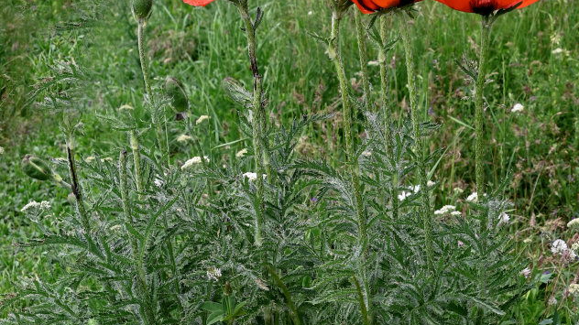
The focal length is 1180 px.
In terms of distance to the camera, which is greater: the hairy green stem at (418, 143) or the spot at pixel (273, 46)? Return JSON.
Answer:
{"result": "spot at pixel (273, 46)"}
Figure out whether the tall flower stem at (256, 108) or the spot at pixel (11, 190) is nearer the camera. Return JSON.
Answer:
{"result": "tall flower stem at (256, 108)"}
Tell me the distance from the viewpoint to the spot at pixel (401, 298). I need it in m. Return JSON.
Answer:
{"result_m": 1.153}
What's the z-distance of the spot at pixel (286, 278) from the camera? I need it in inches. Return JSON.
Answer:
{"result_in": 47.6}
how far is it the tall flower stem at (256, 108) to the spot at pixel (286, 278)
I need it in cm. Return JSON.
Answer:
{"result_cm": 18.3}
